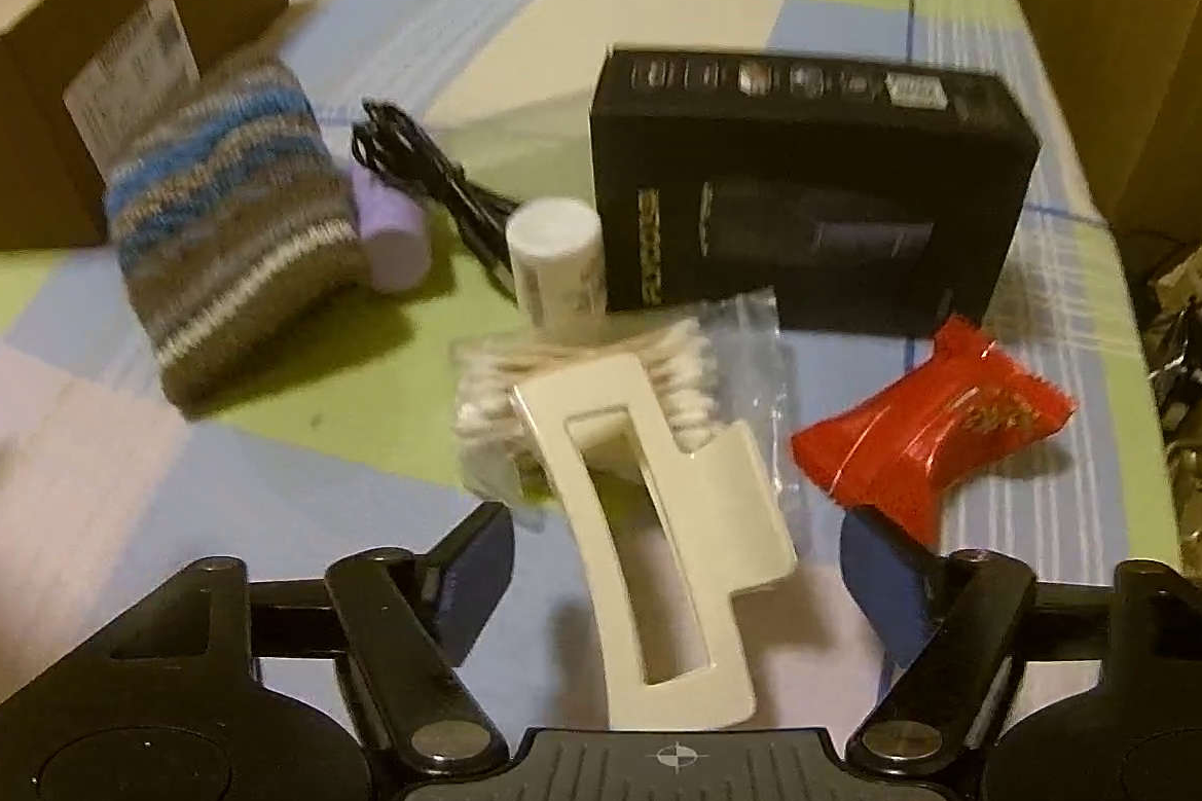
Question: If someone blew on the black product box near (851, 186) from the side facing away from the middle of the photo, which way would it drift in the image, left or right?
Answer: left

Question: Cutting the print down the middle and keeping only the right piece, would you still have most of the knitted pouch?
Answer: no

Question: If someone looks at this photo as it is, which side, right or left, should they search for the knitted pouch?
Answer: left

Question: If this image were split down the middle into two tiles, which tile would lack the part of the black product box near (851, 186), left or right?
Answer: left

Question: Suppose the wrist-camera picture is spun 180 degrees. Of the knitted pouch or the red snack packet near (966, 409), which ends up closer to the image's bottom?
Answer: the knitted pouch

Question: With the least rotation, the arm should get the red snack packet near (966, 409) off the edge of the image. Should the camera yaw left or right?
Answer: left

